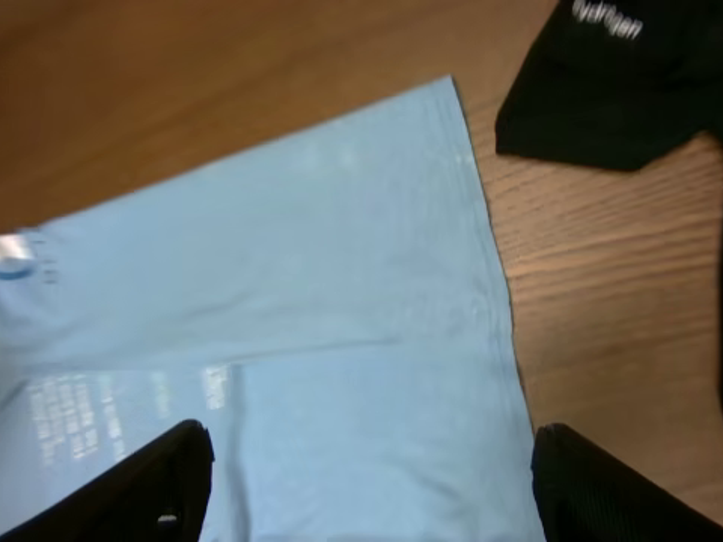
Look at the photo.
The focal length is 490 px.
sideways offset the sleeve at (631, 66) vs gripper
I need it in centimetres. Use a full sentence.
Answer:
The lateral offset of the sleeve at (631, 66) from the gripper fingertips is 16.7 centimetres right.
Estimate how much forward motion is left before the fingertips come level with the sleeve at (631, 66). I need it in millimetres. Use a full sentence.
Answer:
Measured along the approach axis, the fingertips are short of the sleeve at (631, 66) by 269 millimetres.
